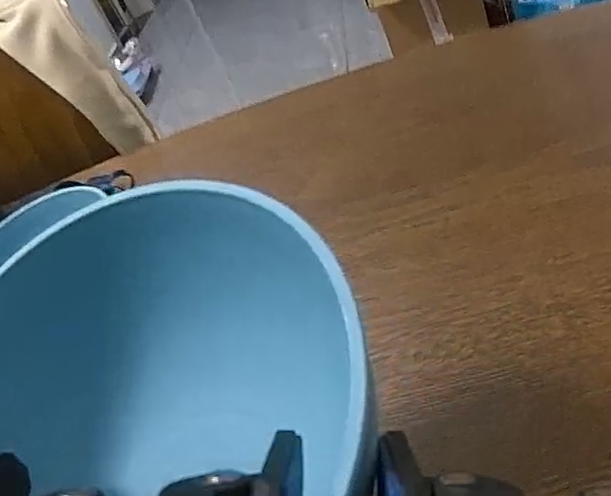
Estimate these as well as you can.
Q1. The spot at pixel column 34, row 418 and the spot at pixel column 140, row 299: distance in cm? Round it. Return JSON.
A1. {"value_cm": 5}

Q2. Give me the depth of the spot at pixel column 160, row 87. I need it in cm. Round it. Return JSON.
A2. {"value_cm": 308}

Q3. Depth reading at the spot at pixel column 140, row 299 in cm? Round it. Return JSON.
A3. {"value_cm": 20}

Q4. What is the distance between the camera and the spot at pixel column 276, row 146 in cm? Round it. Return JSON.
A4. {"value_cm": 54}

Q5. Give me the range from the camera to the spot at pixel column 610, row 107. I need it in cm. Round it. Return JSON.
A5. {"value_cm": 42}

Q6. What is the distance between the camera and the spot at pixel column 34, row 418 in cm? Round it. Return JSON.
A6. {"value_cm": 19}

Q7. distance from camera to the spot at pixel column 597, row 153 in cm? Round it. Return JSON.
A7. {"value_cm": 39}

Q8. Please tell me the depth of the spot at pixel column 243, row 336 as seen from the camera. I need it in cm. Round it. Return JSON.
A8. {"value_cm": 19}

